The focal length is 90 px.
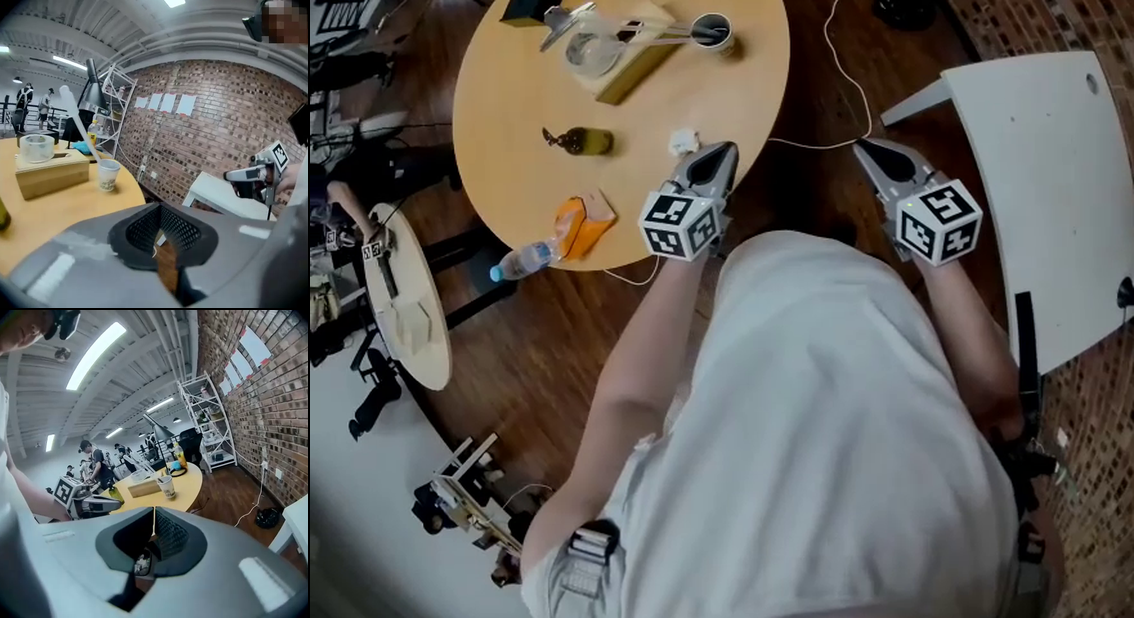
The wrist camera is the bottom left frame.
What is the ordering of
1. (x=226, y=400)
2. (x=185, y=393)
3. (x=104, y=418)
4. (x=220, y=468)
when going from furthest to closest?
1. (x=104, y=418)
2. (x=220, y=468)
3. (x=185, y=393)
4. (x=226, y=400)

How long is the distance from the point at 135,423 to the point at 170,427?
6.084 ft

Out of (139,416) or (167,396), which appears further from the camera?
(139,416)

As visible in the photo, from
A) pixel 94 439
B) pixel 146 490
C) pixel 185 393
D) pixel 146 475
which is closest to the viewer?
pixel 146 490

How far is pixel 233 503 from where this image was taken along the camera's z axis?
881mm

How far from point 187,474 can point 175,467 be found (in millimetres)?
151

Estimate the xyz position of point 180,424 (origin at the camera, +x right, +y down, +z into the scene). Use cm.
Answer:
(121.6, -183.3, 394.0)

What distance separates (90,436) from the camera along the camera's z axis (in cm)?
418.2

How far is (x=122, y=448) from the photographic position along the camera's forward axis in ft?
11.743

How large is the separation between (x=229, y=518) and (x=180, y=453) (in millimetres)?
921

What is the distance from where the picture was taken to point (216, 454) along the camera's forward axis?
1.845 meters

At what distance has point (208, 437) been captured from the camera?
5.825ft

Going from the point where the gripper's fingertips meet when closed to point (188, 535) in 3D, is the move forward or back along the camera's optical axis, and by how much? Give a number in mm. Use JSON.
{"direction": "back", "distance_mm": 57}

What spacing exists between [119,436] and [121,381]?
3.132 metres

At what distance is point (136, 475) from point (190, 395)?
6.022 ft

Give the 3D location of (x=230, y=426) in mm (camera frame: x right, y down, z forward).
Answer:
(1448, -707, 1338)

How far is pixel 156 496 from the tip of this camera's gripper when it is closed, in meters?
0.413

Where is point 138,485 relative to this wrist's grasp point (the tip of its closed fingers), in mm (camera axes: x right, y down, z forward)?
(-93, 81, 445)

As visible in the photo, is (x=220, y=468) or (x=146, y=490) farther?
(x=220, y=468)

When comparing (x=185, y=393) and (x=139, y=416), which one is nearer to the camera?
(x=185, y=393)

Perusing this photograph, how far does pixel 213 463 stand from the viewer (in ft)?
5.719

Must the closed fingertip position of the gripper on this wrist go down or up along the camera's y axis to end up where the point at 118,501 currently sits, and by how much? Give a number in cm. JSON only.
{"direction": "down", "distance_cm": 5.6}

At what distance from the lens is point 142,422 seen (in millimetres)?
4464

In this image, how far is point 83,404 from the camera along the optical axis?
2.095 meters

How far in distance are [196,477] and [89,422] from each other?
15.338ft

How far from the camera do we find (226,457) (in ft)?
5.613

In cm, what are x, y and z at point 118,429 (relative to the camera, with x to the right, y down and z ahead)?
(-190.1, -186.5, 455.4)
